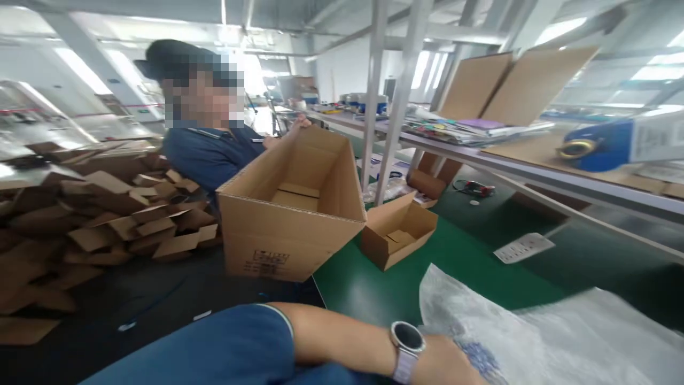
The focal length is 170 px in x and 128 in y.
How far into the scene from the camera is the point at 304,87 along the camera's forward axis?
151.9 centimetres

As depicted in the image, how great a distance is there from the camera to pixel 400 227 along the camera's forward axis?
0.701 metres

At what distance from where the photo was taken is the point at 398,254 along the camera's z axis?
1.811ft

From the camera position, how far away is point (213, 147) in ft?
1.854

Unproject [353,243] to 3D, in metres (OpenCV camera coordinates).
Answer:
(0.057, 0.253, 0.652)

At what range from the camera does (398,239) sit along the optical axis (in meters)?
0.671

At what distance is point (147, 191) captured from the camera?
72.28 inches

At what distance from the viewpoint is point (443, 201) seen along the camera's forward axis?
0.943m

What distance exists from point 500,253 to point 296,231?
0.706 metres

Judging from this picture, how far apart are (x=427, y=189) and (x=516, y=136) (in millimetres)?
475

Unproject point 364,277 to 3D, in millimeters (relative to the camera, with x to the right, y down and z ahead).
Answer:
(101, 433, 656)

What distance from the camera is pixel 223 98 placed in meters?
1.027

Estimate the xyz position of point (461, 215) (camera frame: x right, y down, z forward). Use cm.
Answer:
(60.5, 13.7, 82.4)

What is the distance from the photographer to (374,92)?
0.538 metres
